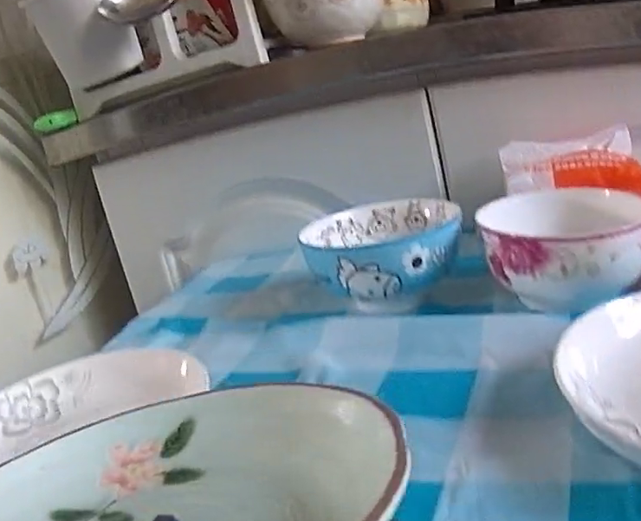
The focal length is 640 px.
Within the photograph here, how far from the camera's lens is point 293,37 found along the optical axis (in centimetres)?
64.7

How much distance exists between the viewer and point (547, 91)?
1.871 feet

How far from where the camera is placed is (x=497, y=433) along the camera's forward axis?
0.29 m

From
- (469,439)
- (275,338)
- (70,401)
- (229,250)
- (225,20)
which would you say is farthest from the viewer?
(229,250)

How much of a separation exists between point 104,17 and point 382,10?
1.010 feet

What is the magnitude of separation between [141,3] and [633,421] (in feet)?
1.83

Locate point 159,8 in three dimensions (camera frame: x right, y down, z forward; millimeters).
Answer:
(-148, -248, 580)

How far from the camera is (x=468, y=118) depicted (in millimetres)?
602

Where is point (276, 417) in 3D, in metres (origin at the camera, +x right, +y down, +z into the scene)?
(-0.013, 0.048, 0.193)

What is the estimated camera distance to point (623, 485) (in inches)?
9.35

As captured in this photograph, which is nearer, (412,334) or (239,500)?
(239,500)

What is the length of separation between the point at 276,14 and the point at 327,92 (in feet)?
0.33

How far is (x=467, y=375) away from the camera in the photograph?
355mm

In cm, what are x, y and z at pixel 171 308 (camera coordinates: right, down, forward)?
(-13.3, 4.1, 57.3)

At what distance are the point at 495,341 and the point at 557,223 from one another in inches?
5.57

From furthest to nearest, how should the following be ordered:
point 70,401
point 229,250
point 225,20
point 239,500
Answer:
point 229,250
point 225,20
point 70,401
point 239,500

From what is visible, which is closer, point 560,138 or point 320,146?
point 560,138

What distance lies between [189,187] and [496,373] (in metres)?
0.46

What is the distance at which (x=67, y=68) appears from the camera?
660 mm

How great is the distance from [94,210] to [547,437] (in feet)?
2.32

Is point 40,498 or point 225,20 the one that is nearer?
point 40,498

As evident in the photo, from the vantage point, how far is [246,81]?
634mm

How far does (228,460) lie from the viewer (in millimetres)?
193
